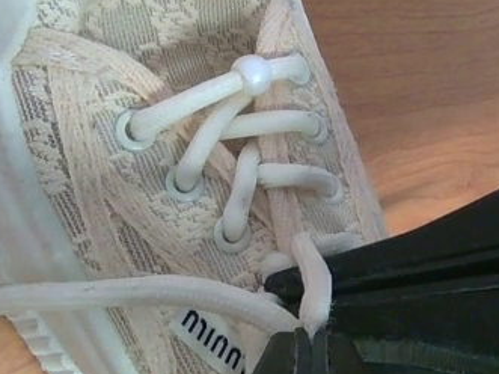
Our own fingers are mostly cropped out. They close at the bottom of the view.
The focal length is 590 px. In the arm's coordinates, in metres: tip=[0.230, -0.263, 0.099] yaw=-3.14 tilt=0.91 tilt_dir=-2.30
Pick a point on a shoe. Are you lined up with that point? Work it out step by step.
Shoe: at (127, 116)
Where the gripper would land if lowered straight down: (203, 348)
Error right in the picture ≈ -0.016 m
Error up in the picture ≈ 0.048 m
Picture right, in the arm's axes = (cos(yaw), sin(yaw)) = (cos(-3.14), sin(-3.14)) = (-1.000, -0.002)
Picture up, in the arm's axes = (-sin(yaw), cos(yaw)) = (0.002, -1.000)
Move = error right × picture right + error up × picture up = -0.016 × (-1.000, -0.002) + 0.048 × (0.002, -1.000) = (0.016, -0.048) m
New position = tip + move = (0.230, -0.263) + (0.016, -0.048) = (0.246, -0.311) m
Distance to move = √(0.016² + (-0.048)²) = 0.051 m
Lined up (within 0.02 m)? 0.051 ≥ 0.02, so no
